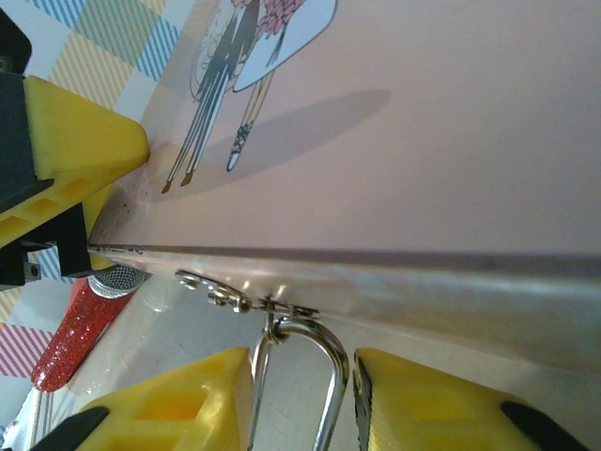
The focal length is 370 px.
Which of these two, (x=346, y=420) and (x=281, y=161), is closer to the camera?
(x=281, y=161)

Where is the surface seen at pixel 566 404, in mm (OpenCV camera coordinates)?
(64, 42, 86)

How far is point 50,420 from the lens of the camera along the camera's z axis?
17.14 inches

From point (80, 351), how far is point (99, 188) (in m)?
0.353

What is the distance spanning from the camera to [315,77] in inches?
2.43

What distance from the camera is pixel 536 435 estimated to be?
2.18 inches

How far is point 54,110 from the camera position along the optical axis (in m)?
0.113

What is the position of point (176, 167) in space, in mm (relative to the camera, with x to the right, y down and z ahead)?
(-33, -16, 101)

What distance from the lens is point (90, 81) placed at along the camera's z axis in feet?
1.738

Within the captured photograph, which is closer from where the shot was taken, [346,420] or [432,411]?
[432,411]

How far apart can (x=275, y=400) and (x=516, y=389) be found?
99 millimetres

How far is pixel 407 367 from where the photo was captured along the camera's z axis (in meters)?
0.077

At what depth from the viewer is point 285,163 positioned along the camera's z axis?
0.059 metres

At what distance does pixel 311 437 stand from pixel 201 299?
0.137 meters

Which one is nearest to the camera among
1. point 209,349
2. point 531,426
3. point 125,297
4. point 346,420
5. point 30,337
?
point 531,426

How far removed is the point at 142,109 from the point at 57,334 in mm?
348

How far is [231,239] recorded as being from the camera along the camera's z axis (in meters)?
0.062

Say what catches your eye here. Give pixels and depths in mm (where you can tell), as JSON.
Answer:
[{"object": "padlock", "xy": [337, 377]}, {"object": "red glittery stick", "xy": [80, 329], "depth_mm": 384}, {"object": "little hasp", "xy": [230, 294], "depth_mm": 84}]
